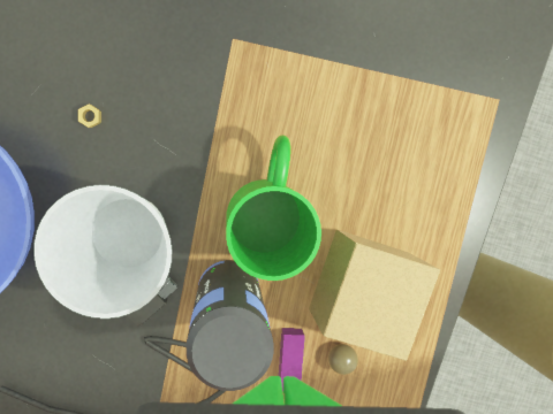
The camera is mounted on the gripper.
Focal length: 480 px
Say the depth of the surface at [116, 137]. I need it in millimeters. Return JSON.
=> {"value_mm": 393}
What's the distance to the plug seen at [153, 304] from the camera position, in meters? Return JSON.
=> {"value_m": 0.398}
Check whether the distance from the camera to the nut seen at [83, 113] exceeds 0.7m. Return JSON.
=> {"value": false}
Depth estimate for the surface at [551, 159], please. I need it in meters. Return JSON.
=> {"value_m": 1.248}
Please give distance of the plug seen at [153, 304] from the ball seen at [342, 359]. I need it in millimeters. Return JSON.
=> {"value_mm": 166}
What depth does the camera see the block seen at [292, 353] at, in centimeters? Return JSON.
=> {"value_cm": 41.1}
